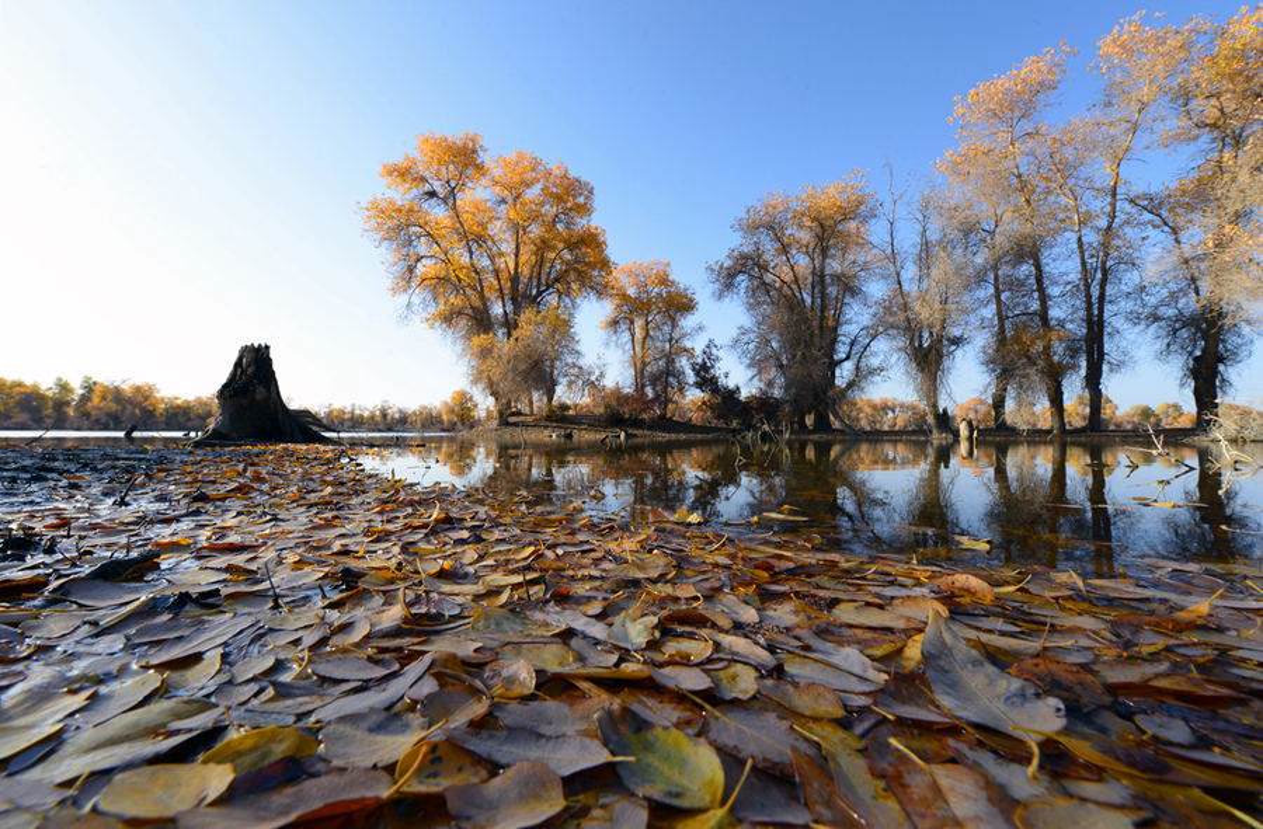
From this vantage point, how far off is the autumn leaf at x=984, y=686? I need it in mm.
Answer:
184 millimetres.
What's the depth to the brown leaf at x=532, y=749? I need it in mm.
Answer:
175 millimetres.
